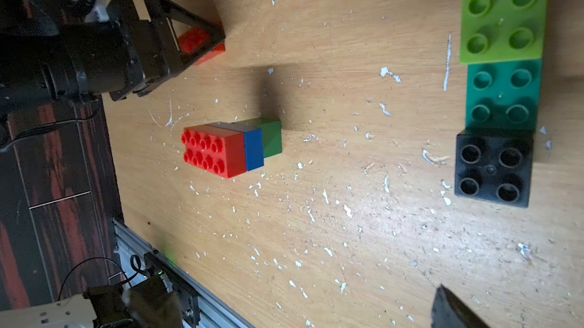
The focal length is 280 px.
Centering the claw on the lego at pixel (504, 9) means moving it 9 cm right and 8 cm up.
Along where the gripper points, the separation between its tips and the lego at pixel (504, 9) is 7 cm.
